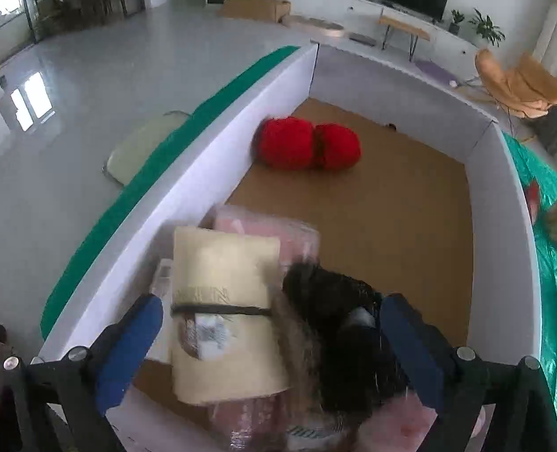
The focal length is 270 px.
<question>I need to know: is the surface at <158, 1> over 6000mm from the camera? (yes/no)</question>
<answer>No</answer>
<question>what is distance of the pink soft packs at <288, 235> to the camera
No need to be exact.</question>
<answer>About 25cm.</answer>
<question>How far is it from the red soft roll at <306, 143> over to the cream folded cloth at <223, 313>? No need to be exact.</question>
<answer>The distance is about 21cm.</answer>
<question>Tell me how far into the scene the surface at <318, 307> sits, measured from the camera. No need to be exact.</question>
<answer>17cm from the camera.</answer>
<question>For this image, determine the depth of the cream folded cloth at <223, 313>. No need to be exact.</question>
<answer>That's 17cm.</answer>
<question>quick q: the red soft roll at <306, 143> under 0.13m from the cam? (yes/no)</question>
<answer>No</answer>
